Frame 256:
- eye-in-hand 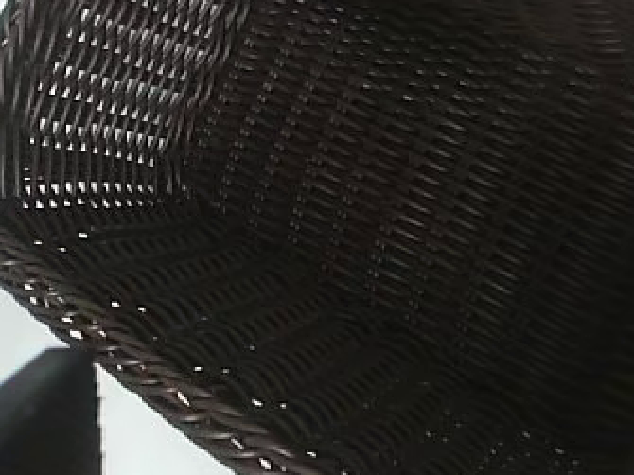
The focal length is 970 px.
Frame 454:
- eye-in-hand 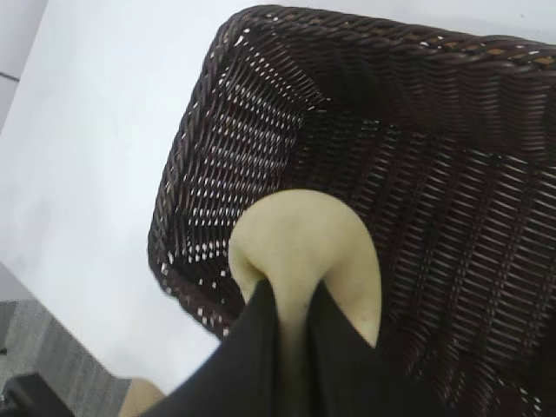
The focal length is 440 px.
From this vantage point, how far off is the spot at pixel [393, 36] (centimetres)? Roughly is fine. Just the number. 23
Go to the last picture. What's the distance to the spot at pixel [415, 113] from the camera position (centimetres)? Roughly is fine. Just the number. 29
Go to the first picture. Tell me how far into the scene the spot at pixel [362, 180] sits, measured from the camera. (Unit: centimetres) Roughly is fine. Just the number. 38
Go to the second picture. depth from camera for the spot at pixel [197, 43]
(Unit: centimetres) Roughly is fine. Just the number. 46
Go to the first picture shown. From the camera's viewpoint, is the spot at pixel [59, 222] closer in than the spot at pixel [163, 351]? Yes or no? No.
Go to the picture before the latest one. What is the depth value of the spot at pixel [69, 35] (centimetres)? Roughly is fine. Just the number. 37
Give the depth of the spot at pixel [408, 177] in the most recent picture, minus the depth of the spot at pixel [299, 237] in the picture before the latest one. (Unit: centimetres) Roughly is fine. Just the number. -8
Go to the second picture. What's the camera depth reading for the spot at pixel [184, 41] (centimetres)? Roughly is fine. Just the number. 47
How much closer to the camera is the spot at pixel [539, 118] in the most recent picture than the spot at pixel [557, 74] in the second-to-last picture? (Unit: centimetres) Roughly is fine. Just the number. 13
